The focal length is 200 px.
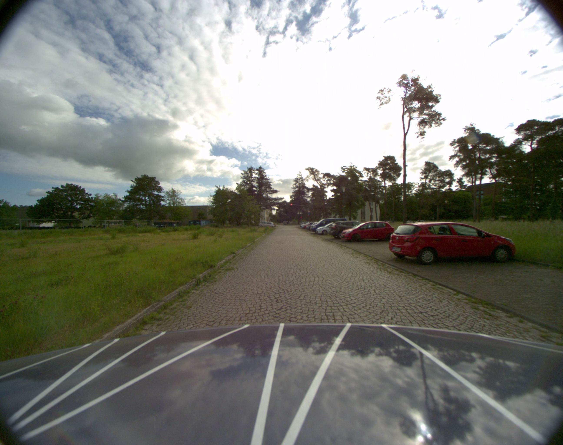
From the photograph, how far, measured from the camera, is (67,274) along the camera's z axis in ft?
19.7

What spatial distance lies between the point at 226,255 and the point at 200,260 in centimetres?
179

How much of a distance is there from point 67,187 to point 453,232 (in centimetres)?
10707

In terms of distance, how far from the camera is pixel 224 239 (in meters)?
18.2

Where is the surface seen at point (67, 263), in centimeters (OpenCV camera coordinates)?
(-880, 159, 808)

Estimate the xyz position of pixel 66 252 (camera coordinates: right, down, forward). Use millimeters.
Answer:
(-11589, 1486, 10612)

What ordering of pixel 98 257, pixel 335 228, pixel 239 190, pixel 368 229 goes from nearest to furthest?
pixel 98 257 → pixel 368 229 → pixel 335 228 → pixel 239 190

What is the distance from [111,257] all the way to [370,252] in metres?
12.9

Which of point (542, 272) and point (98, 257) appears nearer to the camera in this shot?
point (542, 272)

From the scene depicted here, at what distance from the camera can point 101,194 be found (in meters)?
74.6

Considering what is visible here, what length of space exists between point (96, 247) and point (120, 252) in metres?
5.70

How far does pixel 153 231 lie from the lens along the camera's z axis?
83.7ft

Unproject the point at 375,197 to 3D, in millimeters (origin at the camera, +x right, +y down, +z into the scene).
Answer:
(33900, -9995, 71955)

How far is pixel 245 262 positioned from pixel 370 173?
244ft

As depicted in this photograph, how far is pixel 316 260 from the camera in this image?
27.2 ft

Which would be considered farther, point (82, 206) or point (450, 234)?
point (82, 206)

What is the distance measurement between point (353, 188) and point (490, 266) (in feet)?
178

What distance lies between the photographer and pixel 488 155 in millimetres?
38399

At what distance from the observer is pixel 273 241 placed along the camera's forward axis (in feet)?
53.6

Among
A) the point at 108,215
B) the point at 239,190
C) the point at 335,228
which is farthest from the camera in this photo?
the point at 108,215

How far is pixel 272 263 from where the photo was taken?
788 cm

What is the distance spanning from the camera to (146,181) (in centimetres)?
6944
